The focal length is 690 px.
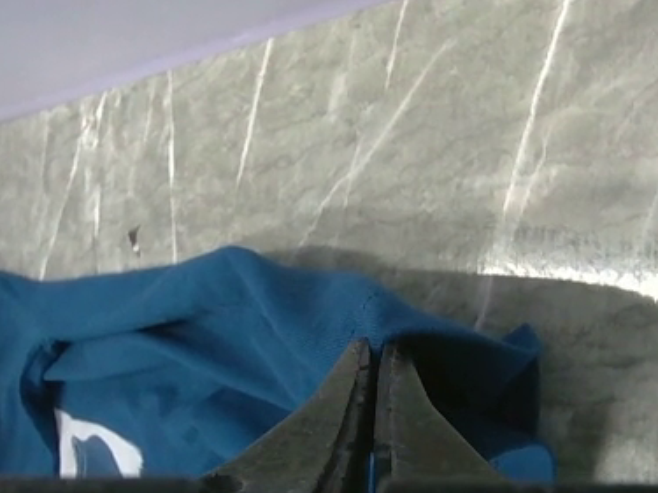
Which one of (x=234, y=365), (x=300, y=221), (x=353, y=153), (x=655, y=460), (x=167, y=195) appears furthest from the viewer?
(x=167, y=195)

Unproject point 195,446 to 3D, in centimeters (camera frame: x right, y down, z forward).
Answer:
(-6.3, 9.5, 33.1)

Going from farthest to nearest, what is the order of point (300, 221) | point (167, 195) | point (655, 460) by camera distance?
point (167, 195) > point (300, 221) > point (655, 460)

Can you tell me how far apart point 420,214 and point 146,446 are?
0.754 feet

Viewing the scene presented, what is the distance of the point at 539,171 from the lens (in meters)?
0.19

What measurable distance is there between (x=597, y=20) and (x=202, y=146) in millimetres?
210

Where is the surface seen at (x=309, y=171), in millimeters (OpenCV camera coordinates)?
(-7, -30, 276)

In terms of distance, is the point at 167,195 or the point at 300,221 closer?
the point at 300,221

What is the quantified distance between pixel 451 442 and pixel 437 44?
0.17 m

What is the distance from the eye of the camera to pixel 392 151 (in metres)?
0.24

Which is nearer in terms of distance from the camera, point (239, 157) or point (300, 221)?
point (300, 221)

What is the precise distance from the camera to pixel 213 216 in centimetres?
33.3

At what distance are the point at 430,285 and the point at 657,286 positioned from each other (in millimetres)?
77

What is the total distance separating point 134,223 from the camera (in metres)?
0.40

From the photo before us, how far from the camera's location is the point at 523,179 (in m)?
0.20

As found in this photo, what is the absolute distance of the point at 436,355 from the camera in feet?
0.56

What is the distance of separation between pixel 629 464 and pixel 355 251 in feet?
0.40

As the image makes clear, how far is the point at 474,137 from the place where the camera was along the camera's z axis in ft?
0.69

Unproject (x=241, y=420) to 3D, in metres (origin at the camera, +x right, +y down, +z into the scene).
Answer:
(-0.038, 0.075, 0.301)

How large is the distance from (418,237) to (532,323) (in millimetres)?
52

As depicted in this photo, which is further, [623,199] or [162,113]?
[162,113]

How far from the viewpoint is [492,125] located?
0.675 ft

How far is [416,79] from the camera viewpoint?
231 mm
